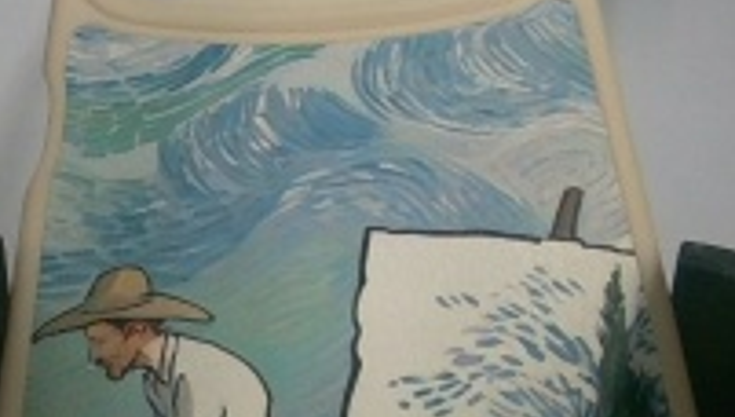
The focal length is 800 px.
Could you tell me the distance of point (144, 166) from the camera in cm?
8.8

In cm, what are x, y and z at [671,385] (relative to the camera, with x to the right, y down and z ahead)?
(3.0, 1.8, 8.3)

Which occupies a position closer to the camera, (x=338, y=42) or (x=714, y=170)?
(x=338, y=42)

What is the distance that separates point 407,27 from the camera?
10.2 cm

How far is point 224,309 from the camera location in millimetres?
81

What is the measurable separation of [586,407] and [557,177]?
2.6 cm

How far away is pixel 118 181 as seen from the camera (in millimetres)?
87

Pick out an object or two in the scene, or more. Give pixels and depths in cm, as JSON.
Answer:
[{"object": "case", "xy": [316, 159], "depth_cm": 9.0}]

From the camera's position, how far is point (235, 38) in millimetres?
98

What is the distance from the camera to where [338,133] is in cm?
9.2

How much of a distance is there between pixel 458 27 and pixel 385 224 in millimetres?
30

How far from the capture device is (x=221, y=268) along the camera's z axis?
0.272 ft

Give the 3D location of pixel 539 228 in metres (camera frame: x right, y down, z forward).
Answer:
(0.018, 0.002, 0.090)

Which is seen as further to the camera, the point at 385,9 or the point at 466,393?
the point at 385,9

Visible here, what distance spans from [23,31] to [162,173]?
0.596ft

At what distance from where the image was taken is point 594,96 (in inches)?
3.91

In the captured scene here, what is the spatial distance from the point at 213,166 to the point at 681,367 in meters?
0.053

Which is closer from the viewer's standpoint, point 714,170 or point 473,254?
point 473,254
